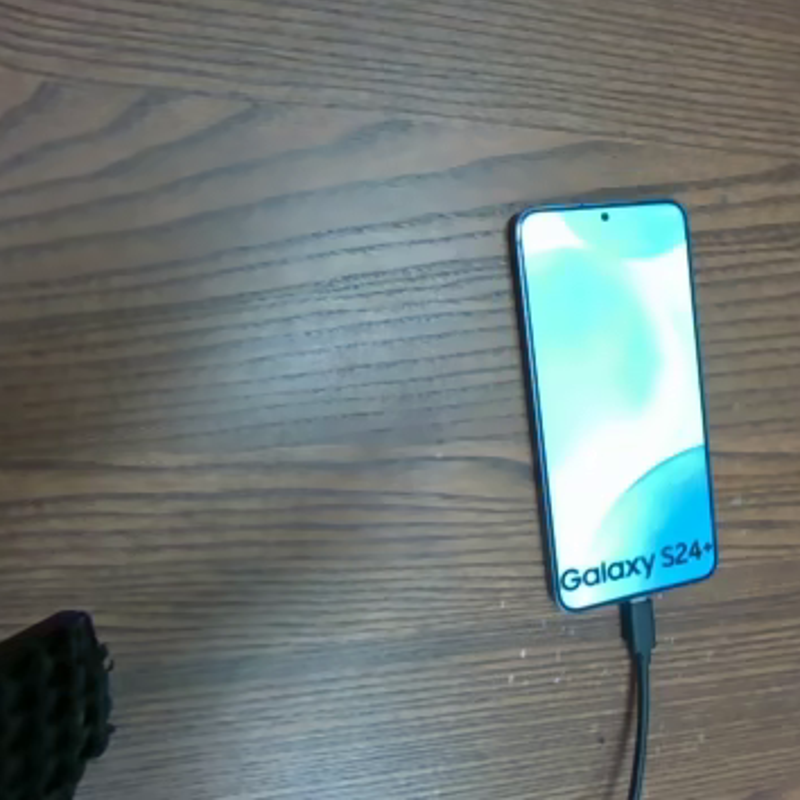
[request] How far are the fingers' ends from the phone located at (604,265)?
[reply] It measures 21.2 centimetres.
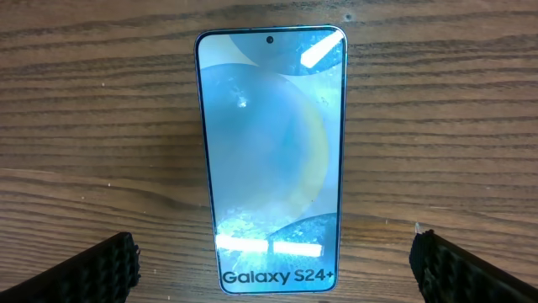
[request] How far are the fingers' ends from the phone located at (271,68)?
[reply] It measures 8.5 centimetres.
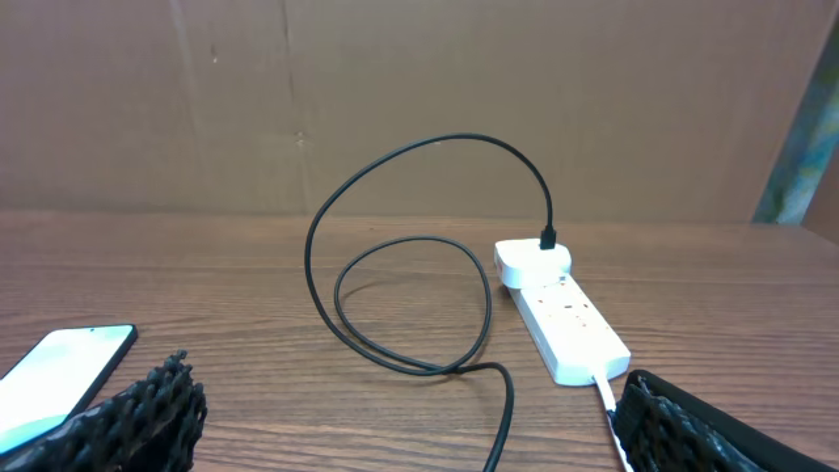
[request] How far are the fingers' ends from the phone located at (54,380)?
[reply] It measures 37.0 centimetres.
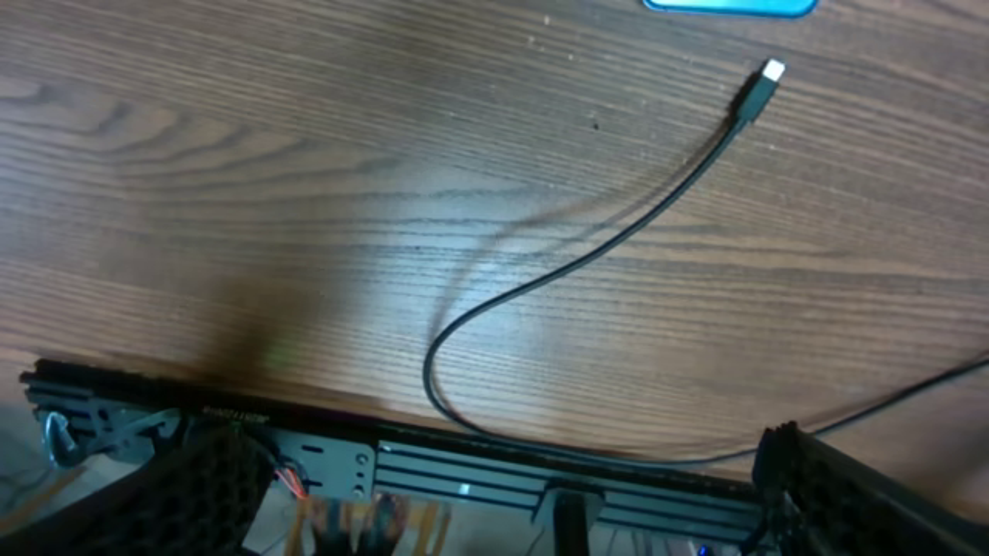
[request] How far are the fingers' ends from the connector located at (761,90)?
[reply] It measures 22.1 centimetres.
